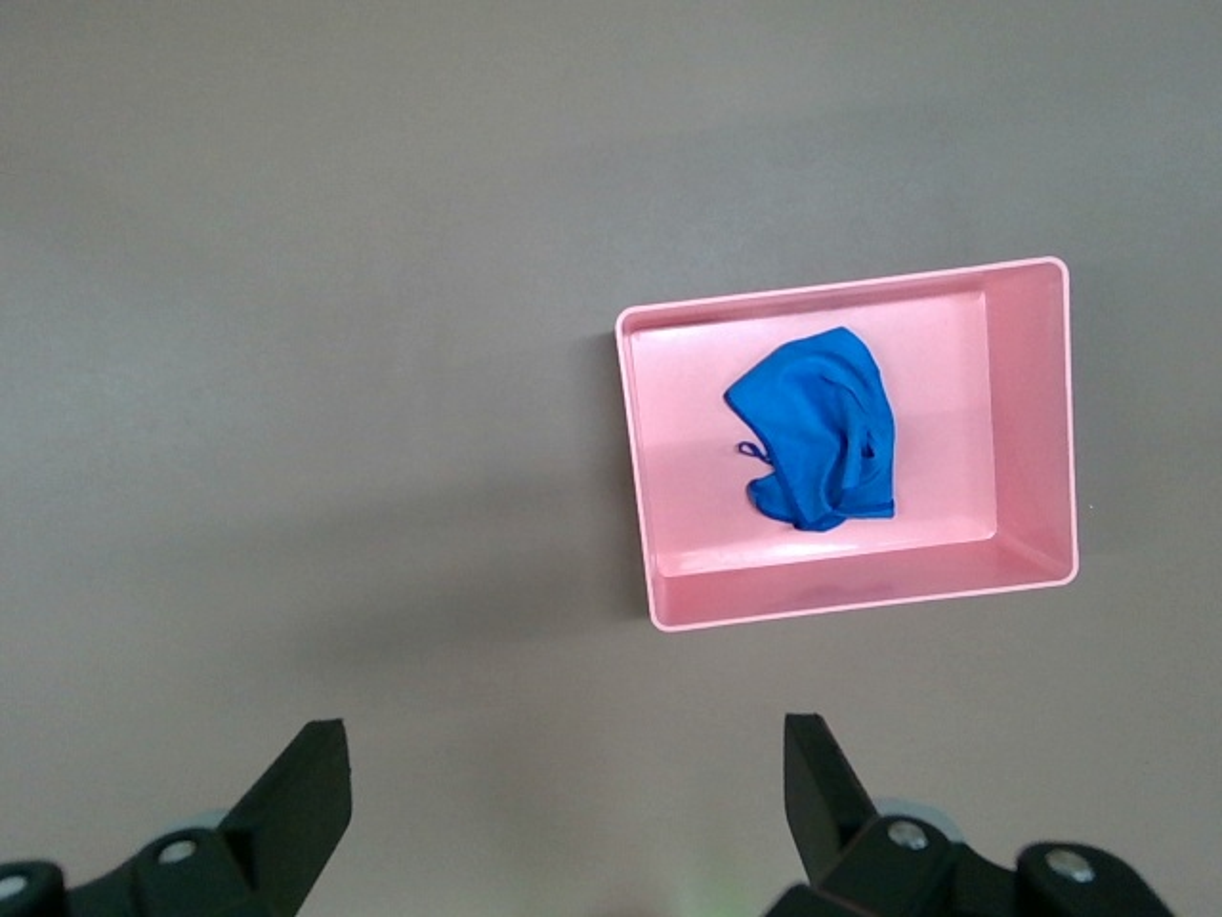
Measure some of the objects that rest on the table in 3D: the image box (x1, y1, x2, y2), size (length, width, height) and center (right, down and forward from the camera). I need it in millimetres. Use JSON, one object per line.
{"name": "pink plastic bin", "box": [617, 258, 1077, 630], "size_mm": [324, 249, 85], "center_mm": [179, -11, 585]}

